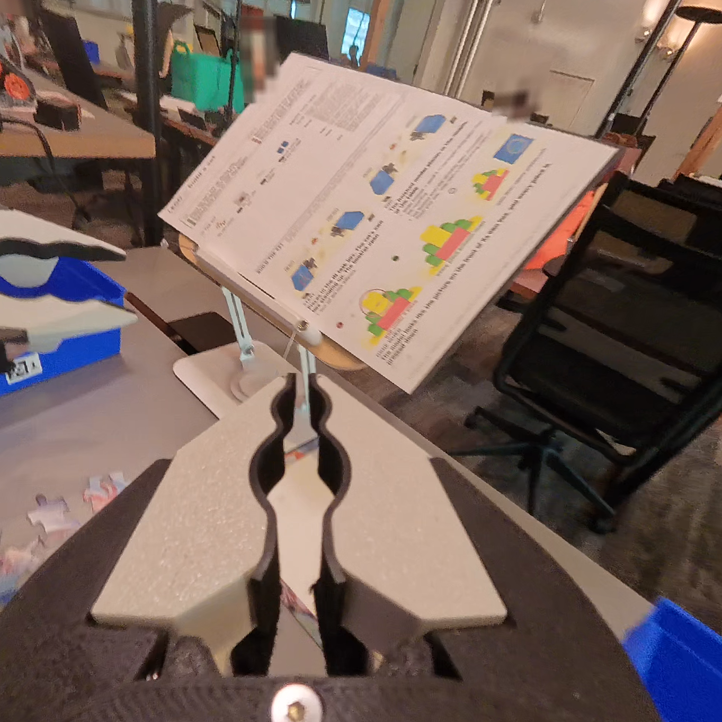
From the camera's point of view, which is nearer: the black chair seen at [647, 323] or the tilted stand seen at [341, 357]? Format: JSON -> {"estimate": "tilted stand"}
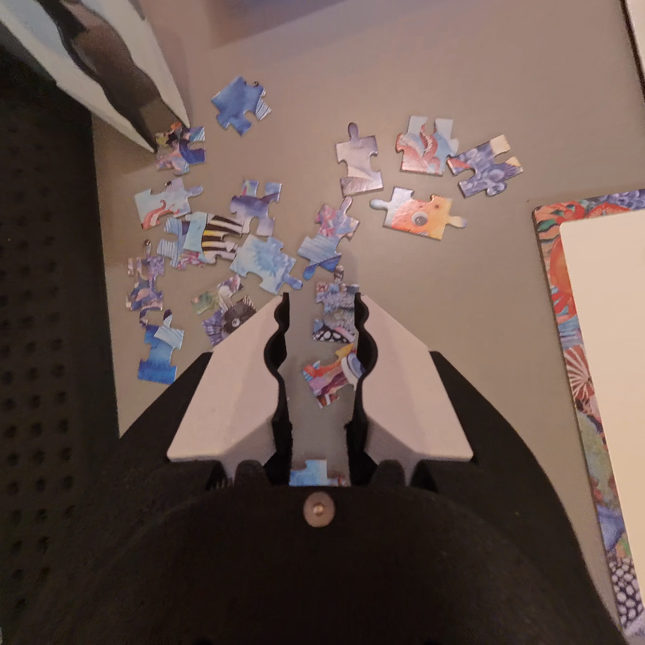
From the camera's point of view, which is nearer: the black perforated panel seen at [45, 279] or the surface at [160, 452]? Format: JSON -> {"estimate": "surface at [160, 452]"}
